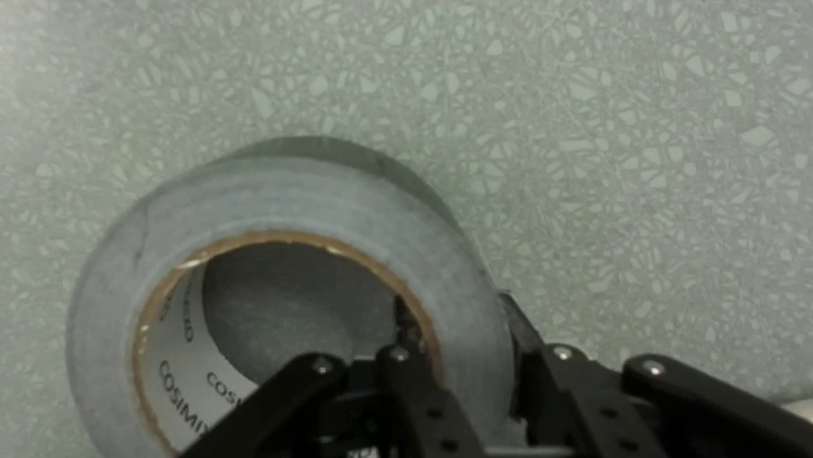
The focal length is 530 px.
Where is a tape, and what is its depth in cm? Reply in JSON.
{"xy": [312, 200], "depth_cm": 12.3}
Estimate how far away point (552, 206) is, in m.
0.18
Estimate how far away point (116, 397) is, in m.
0.14
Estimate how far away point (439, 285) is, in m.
0.13
